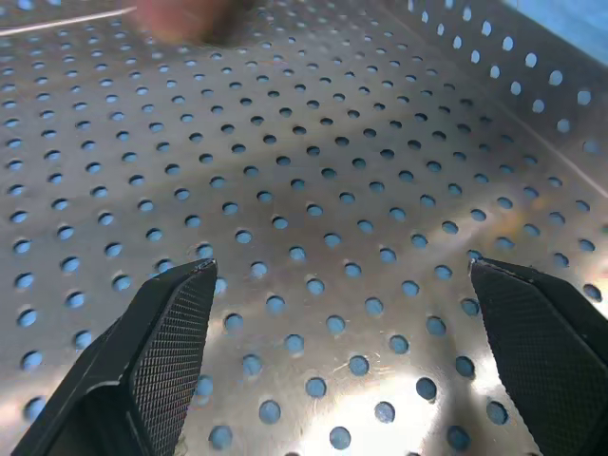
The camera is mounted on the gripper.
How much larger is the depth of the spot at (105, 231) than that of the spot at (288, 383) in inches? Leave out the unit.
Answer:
1.3
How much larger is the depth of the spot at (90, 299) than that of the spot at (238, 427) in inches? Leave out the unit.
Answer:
0.9
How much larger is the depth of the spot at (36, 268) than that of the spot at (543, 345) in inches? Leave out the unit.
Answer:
2.8
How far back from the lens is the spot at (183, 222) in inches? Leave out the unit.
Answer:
6.2
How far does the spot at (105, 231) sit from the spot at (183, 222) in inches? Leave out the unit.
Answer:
1.2
